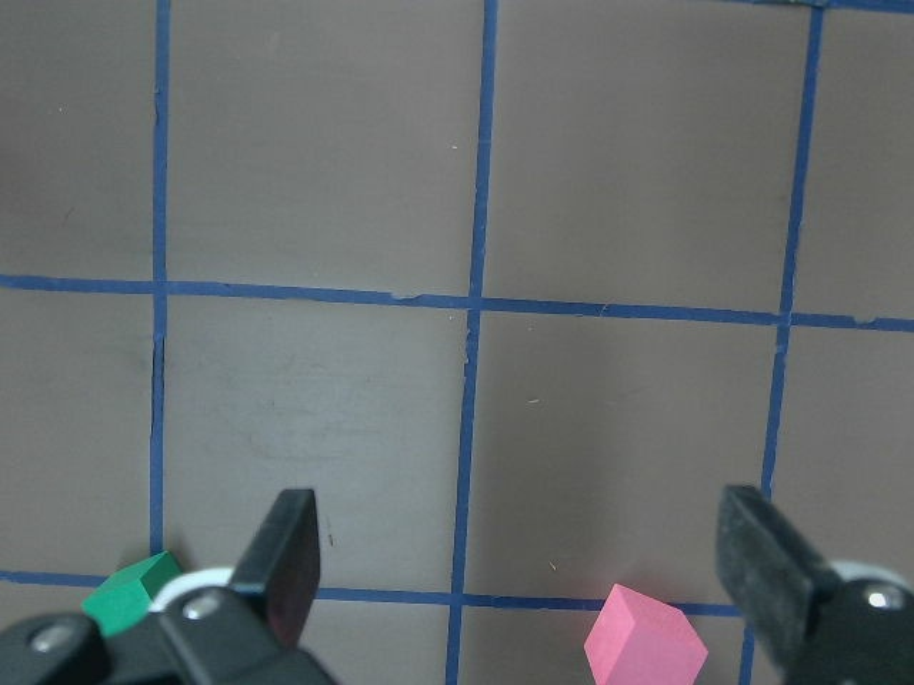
Determine the left-right offset of the green cube at (x=119, y=605) from the fingertips. A rough figure will do. Reply in plain English.
In the left-right direction, the green cube at (x=119, y=605) is displaced from the claw by 26 centimeters to the left.
What translation of the gripper, in its own frame, lands the fingertips on the pink cube at (x=643, y=641)? A rough figure will do. Reply in plain English.
I can touch the pink cube at (x=643, y=641) with my fingertips by moving 11 centimeters to the right, 24 centimeters down and 27 centimeters forward.
Along the direction of approach, how far does the green cube at (x=119, y=605) lie ahead of the tips? A rough figure will do. Reply in plain English.
The remaining forward travel before the fingers are even with the green cube at (x=119, y=605) is 27 centimeters.
In the eye-in-hand camera, how far vertically is the green cube at (x=119, y=605) from the gripper's approach line? A rough figure will do. Reply in plain English.
The up/down move of the end effector in its own frame that lines it up with the green cube at (x=119, y=605) is 21 centimeters down.
